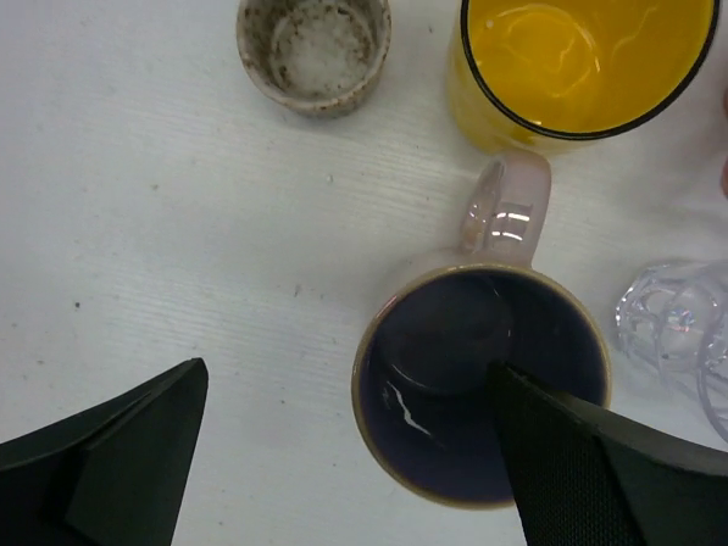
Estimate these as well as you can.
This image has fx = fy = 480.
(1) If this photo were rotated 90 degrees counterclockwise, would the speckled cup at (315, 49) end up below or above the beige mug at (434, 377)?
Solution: below
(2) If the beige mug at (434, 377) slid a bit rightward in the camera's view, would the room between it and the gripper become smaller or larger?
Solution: larger
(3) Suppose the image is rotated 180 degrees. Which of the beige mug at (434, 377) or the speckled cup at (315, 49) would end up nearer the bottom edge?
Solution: the speckled cup
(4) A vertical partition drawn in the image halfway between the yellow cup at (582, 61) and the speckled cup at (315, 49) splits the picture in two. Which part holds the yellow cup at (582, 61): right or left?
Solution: right
